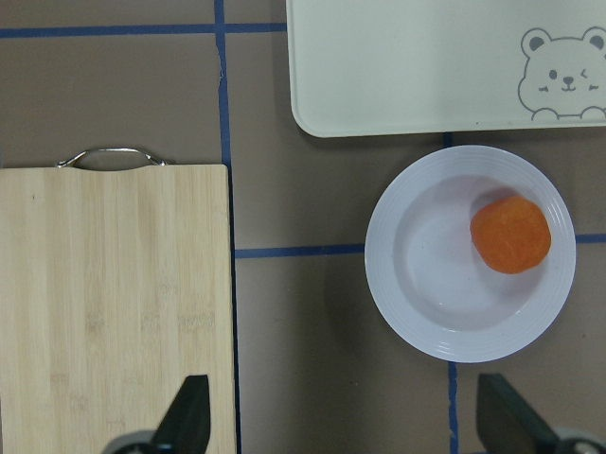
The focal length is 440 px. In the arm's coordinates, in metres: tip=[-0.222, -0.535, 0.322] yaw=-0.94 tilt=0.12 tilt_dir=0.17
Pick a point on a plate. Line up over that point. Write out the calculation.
Plate: pixel (461, 311)
Going straight down, the gripper lands at: (304, 280)
Gap right in the picture ≈ 0.168 m
Gap up in the picture ≈ -0.037 m
Picture right, in the arm's axes = (cos(yaw), sin(yaw)) = (cos(-0.94), sin(-0.94)) = (0.590, -0.808)
Picture up, in the arm's axes = (-sin(yaw), cos(yaw)) = (0.808, 0.590)
Move = gap right × picture right + gap up × picture up = 0.168 × (0.590, -0.808) + (-0.037) × (0.808, 0.590) = (0.069, -0.158) m
Target = tip + move = (-0.222, -0.535) + (0.069, -0.158) = (-0.153, -0.693) m
Distance to move = √(0.069² + (-0.158)²) = 0.172 m
Lined up already (within 0.02 m)? 0.172 ≥ 0.02, so no
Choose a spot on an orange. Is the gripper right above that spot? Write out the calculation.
Orange: pixel (509, 229)
Going straight down, the gripper lands at: (304, 280)
Gap right in the picture ≈ 0.194 m
Gap up in the picture ≈ 0.052 m
Picture right, in the arm's axes = (cos(yaw), sin(yaw)) = (cos(-0.94), sin(-0.94)) = (0.590, -0.808)
Picture up, in the arm's axes = (-sin(yaw), cos(yaw)) = (0.808, 0.590)
Move = gap right × picture right + gap up × picture up = 0.194 × (0.590, -0.808) + 0.052 × (0.808, 0.590) = (0.156, -0.126) m
Target = tip + move = (-0.222, -0.535) + (0.156, -0.126) = (-0.066, -0.661) m
Distance to move = √(0.156² + (-0.126)²) = 0.201 m
Lined up (within 0.02 m)? 0.201 ≥ 0.02, so no
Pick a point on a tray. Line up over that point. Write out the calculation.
Tray: pixel (385, 66)
Going straight down, the gripper lands at: (304, 280)
Gap right in the picture ≈ 0.092 m
Gap up in the picture ≈ 0.228 m
Picture right, in the arm's axes = (cos(yaw), sin(yaw)) = (cos(-0.94), sin(-0.94)) = (0.590, -0.808)
Picture up, in the arm's axes = (-sin(yaw), cos(yaw)) = (0.808, 0.590)
Move = gap right × picture right + gap up × picture up = 0.092 × (0.590, -0.808) + 0.228 × (0.808, 0.590) = (0.239, 0.060) m
Target = tip + move = (-0.222, -0.535) + (0.239, 0.060) = (0.017, -0.475) m
Distance to move = √(0.239² + 0.060²) = 0.246 m
Lined up already (within 0.02 m)? 0.246 ≥ 0.02, so no
